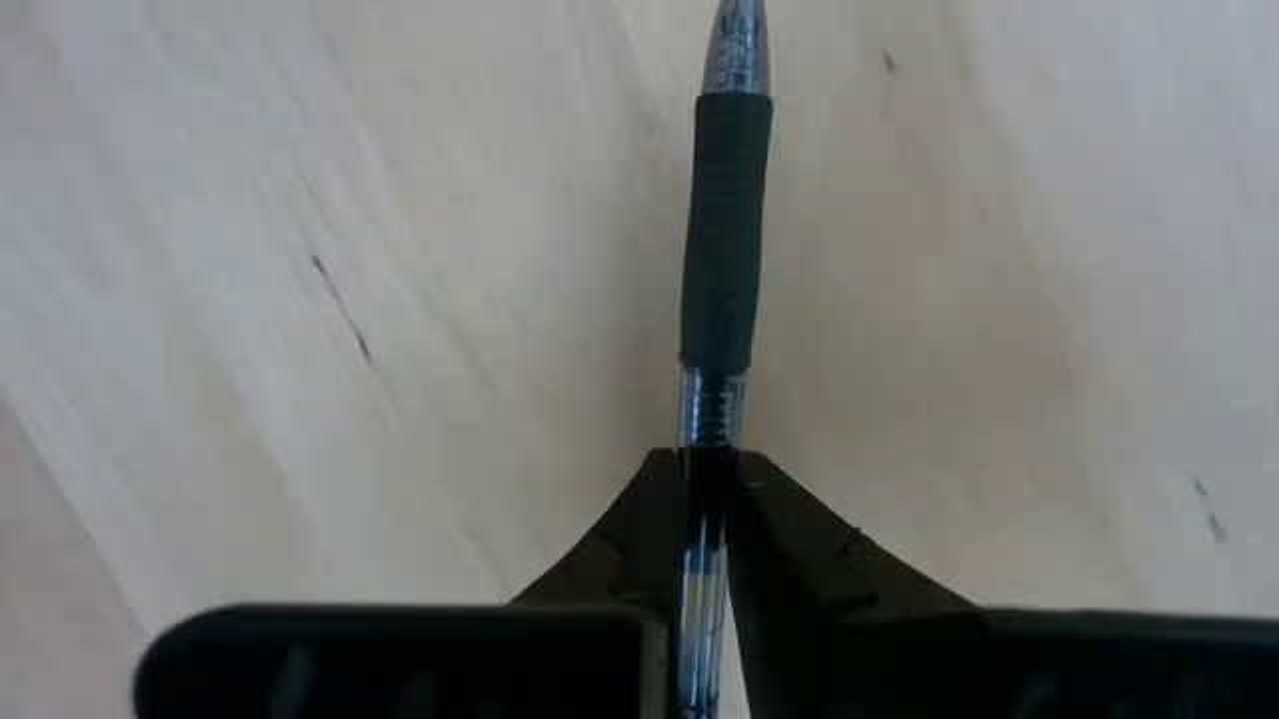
Query: Whats the length of the black rubber grip
A: 0.9 in B: 2.5 in C: 1.5 in
Result: C
Query: From the camera, how far is the black rubber grip?
A: 2.2 in B: 5.6 in C: 3.5 in
Result: C
Query: What does the black rubber grip measure across?
A: 1.5 in B: 0.4 in C: 2.9 in D: 0.8 in
Result: B
